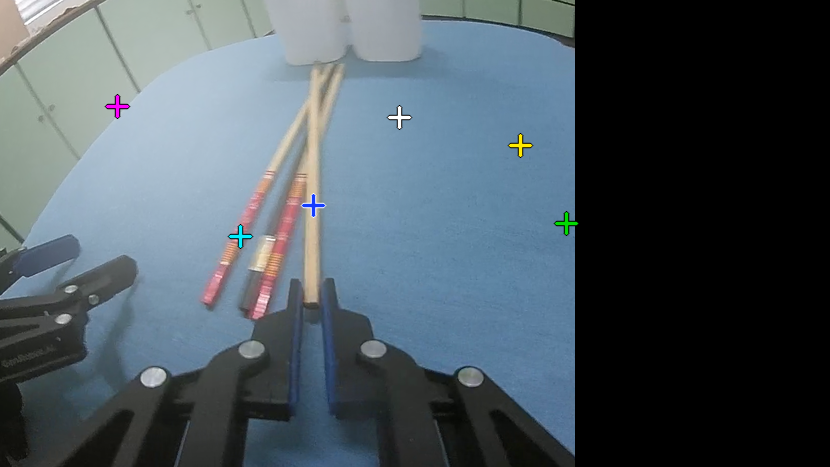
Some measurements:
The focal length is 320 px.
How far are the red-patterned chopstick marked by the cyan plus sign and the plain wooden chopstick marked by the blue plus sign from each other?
Approx. 4.3 cm.
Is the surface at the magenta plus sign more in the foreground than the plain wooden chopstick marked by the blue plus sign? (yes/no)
No.
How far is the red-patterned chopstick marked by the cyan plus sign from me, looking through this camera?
Approx. 17.1 cm.
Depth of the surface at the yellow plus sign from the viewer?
Approx. 15.3 cm.
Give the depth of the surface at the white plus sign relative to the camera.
Approx. 19.9 cm.
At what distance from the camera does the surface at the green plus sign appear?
Approx. 11.6 cm.
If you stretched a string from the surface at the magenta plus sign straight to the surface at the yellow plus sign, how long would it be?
Approx. 150.2 cm.
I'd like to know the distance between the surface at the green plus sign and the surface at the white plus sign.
Approx. 13.2 cm.
